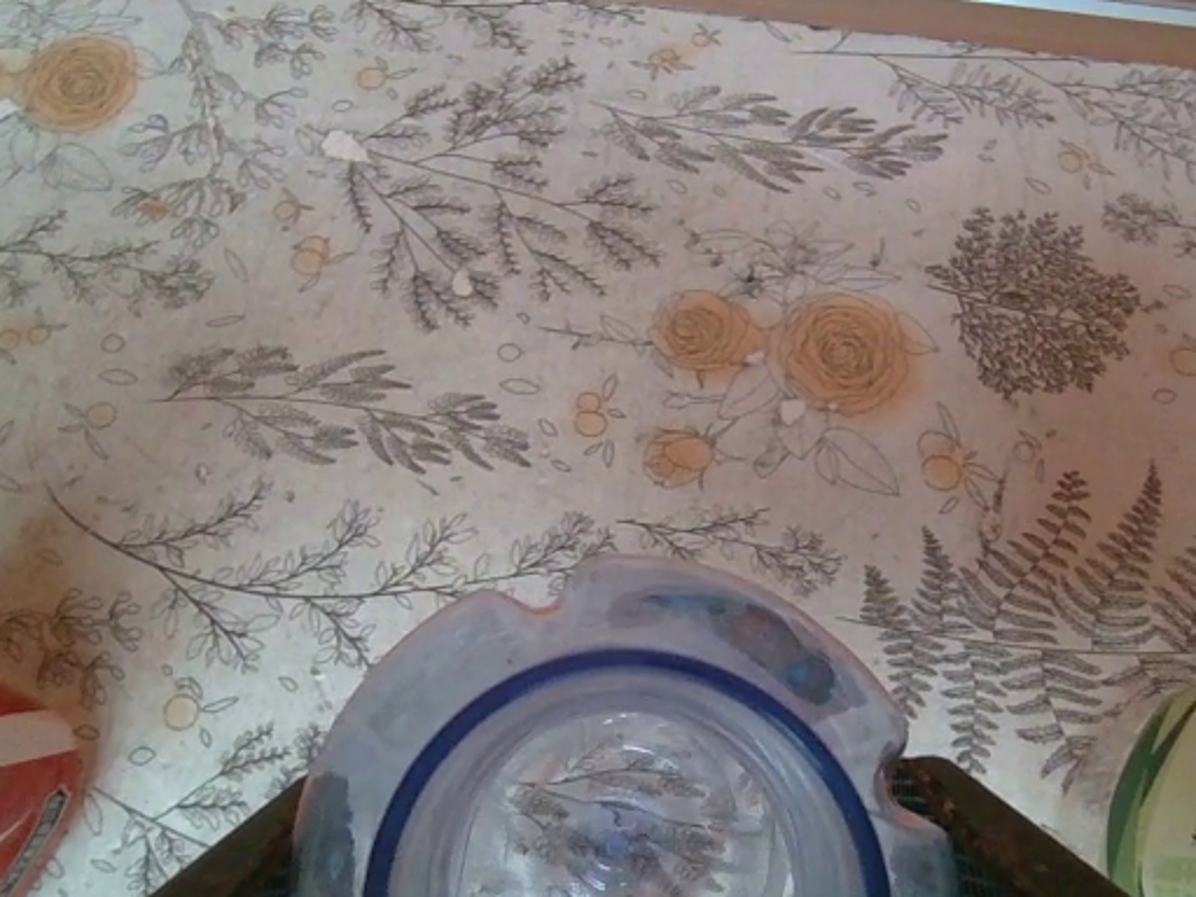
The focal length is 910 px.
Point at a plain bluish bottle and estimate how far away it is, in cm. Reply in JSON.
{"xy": [636, 858], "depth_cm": 7.6}
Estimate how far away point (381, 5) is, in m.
0.30
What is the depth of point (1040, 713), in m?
0.23
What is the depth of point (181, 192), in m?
0.28
